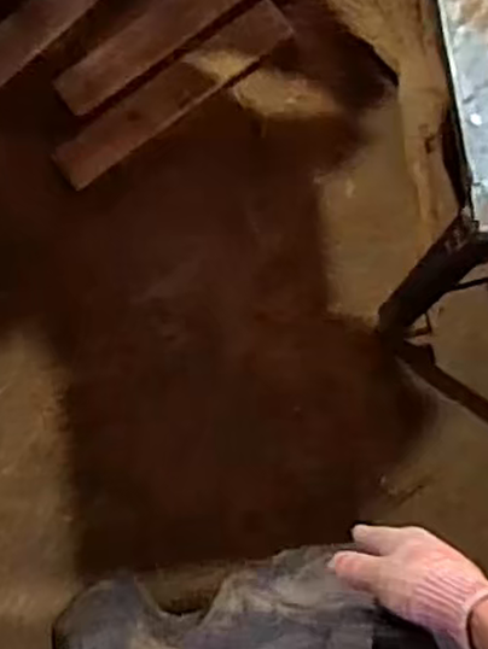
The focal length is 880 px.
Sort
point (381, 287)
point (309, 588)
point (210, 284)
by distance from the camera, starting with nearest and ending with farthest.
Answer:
point (309, 588) < point (381, 287) < point (210, 284)

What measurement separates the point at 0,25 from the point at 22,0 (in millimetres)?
66

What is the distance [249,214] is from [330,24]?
349 millimetres

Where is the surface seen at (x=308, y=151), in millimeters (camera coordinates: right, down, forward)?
(112, -296, 1554)

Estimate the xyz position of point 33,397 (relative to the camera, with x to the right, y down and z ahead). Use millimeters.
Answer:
(-352, 124, 1464)

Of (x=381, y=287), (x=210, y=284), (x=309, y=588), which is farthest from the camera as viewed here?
(x=210, y=284)

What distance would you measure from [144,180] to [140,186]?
0.012 metres

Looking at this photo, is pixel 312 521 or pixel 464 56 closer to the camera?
pixel 464 56

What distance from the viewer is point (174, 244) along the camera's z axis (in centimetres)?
156.1

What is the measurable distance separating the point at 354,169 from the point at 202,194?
0.269 m

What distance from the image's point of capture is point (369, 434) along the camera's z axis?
1455mm

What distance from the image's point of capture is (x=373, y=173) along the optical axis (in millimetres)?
1484

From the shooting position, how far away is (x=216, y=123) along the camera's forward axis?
1581 mm

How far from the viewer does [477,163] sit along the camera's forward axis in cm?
89.8

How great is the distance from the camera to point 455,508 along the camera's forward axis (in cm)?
151.8

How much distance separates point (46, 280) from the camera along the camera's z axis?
1534 millimetres

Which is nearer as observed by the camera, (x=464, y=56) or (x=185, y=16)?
(x=464, y=56)

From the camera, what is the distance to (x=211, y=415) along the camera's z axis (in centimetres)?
149.3

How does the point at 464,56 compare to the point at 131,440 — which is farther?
the point at 131,440

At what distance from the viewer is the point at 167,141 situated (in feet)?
5.195

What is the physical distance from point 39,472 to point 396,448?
59.9 cm

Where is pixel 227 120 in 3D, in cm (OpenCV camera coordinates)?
(-2.8, -35.5, 157.9)

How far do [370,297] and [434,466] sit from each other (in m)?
0.331
